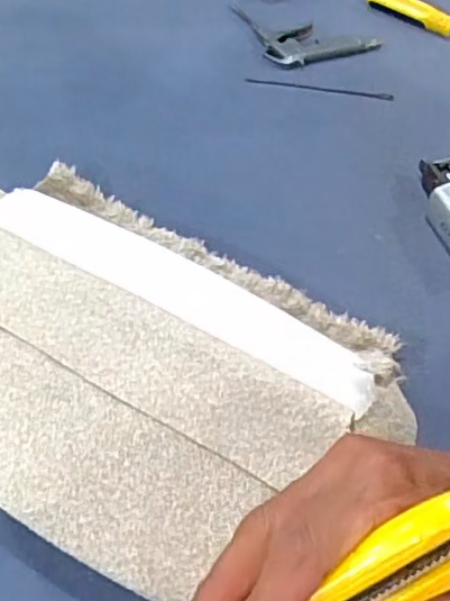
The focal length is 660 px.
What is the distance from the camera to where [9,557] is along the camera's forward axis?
19.11 inches

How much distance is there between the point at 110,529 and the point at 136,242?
8.79 inches

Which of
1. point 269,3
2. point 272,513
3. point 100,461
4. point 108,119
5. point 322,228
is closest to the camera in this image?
point 272,513

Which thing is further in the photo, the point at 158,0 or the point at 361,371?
the point at 158,0

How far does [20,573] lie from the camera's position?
0.481 metres

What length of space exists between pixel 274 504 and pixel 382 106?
555mm

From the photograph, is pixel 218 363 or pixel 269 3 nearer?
pixel 218 363

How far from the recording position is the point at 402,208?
642 mm

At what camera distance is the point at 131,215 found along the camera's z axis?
62.6 centimetres

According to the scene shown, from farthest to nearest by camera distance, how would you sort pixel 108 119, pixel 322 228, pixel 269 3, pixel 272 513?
pixel 269 3, pixel 108 119, pixel 322 228, pixel 272 513

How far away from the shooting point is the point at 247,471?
1.484ft

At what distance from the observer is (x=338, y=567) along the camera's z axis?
0.237 meters

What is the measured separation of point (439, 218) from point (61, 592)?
1.430ft

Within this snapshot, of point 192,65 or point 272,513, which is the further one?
point 192,65

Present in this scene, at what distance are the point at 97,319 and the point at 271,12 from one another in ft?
1.640

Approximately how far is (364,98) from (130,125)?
0.262 m

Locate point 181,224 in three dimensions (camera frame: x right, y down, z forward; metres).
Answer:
(-0.041, -0.073, 0.619)

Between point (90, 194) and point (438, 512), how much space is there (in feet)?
1.585

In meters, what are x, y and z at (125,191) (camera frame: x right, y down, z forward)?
(-0.098, -0.108, 0.642)

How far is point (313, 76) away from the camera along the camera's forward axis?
73.8 cm

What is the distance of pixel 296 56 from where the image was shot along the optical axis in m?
0.749

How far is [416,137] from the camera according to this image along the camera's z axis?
2.260 feet

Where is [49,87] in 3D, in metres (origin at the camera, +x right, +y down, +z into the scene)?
(-0.203, -0.248, 0.747)
